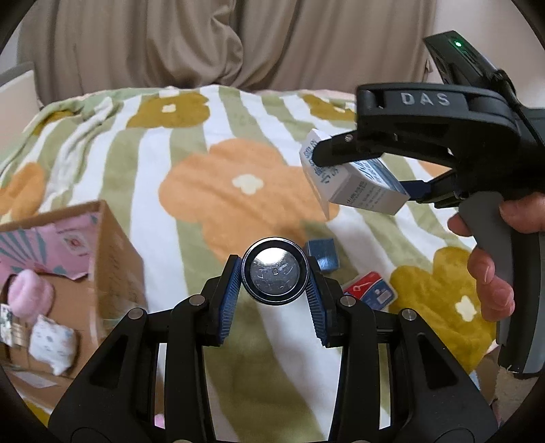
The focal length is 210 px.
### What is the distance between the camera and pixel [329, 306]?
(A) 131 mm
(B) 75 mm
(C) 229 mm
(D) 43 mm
B

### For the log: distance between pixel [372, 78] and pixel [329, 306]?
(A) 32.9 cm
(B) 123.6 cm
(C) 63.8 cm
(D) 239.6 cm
B

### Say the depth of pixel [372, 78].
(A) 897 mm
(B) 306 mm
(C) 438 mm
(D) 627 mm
A

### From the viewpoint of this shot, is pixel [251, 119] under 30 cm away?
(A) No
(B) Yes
A

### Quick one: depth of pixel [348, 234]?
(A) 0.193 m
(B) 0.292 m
B

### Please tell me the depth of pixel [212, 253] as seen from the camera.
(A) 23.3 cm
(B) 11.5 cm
A

